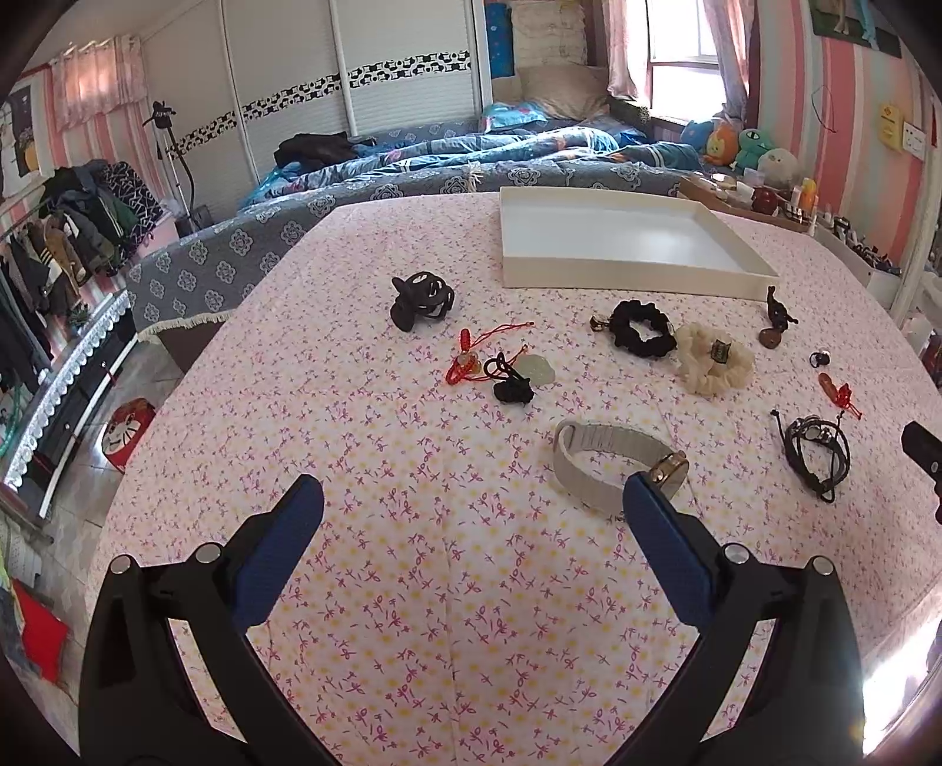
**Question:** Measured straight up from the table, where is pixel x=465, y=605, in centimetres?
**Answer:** 0.0cm.

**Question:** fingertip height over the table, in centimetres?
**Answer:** 7.2cm.

